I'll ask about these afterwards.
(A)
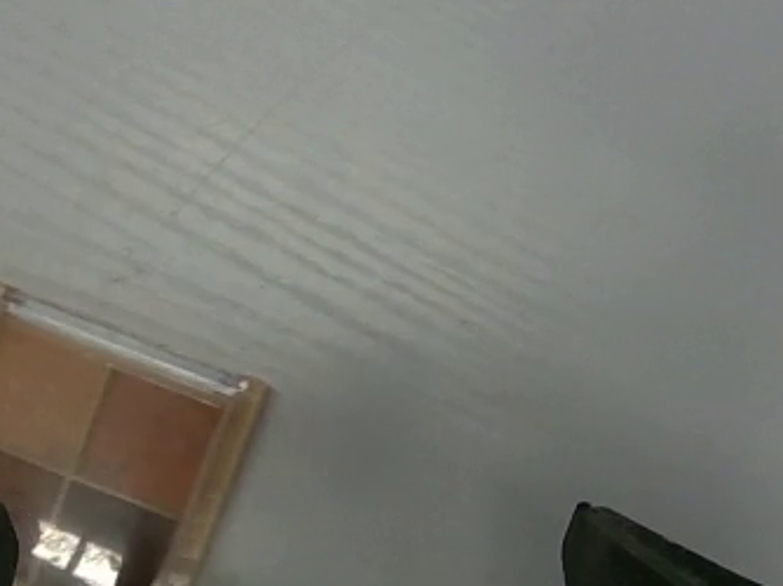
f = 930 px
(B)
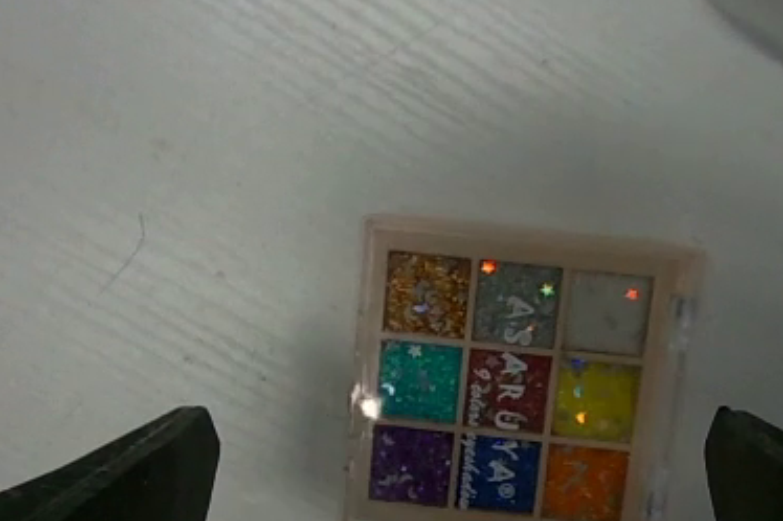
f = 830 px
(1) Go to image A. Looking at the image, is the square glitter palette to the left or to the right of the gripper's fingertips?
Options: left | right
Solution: left
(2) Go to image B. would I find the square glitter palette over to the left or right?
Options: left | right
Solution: right
